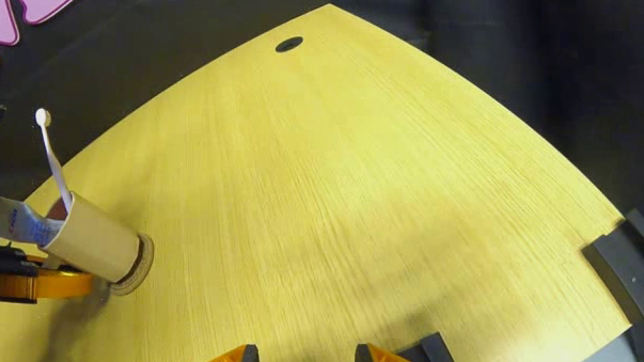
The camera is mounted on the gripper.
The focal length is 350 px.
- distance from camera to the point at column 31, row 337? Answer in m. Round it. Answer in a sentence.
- The camera is separated from the point at column 31, row 337 by 0.36 m.
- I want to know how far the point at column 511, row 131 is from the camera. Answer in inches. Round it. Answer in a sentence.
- Along the camera's viewing axis, the point at column 511, row 131 is 11 in out.
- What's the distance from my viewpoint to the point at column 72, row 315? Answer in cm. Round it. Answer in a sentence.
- In camera coordinates, the point at column 72, row 315 has a depth of 35 cm.
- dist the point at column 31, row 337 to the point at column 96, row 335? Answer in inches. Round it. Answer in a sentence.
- The segment joining the point at column 31, row 337 and the point at column 96, row 335 has a length of 9 in.
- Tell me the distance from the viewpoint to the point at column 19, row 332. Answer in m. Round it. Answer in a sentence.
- The point at column 19, row 332 is at a depth of 0.38 m.
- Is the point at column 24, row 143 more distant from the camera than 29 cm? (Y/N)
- Y
